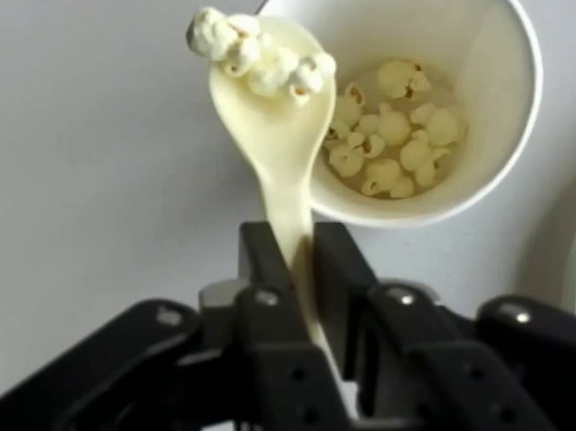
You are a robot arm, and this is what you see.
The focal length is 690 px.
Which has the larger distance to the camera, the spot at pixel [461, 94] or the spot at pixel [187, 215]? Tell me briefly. That would be the spot at pixel [187, 215].
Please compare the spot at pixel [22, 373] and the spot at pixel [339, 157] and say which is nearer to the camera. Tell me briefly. The spot at pixel [339, 157] is in front.
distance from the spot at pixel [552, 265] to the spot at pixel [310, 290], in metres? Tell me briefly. It comes to 0.179 metres.
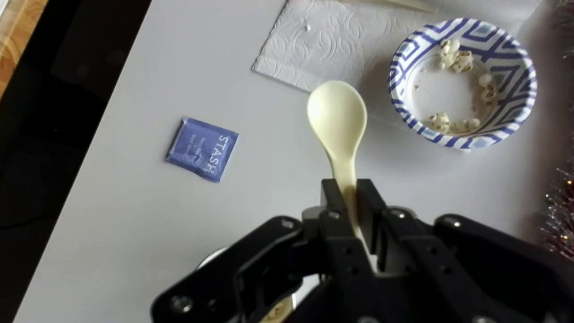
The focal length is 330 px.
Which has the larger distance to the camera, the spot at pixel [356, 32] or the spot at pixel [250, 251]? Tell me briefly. That would be the spot at pixel [356, 32].
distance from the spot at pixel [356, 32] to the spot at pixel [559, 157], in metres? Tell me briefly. It comes to 0.268 metres.
